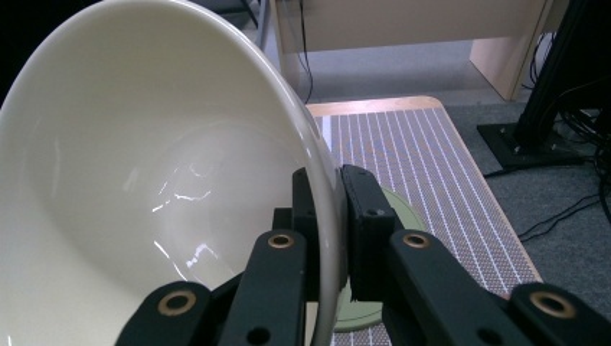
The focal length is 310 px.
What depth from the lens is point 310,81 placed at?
1.722 meters

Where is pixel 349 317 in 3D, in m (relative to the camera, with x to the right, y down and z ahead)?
(0.032, 0.105, 0.225)

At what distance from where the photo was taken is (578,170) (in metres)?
1.216

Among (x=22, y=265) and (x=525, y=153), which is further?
(x=525, y=153)

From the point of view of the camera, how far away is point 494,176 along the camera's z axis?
4.087ft

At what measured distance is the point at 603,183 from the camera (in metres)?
1.141

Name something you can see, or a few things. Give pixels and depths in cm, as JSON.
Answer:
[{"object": "bowl", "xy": [144, 179], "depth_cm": 17.9}, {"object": "striped mat", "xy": [433, 179], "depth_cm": 32.7}]

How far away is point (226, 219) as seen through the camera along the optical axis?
172mm

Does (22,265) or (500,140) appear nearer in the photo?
(22,265)

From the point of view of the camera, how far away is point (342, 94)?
1899 mm

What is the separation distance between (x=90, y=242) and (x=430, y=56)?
2.403 m

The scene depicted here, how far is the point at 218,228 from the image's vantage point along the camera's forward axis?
0.570 ft

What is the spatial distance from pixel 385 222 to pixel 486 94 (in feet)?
6.459

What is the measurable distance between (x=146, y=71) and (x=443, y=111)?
1.252 ft

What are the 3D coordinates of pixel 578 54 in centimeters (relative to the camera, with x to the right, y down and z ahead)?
(94.1, -40.8, 107.1)

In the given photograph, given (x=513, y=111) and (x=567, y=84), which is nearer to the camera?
(x=567, y=84)

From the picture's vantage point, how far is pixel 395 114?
0.431m

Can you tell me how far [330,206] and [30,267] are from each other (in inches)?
6.20
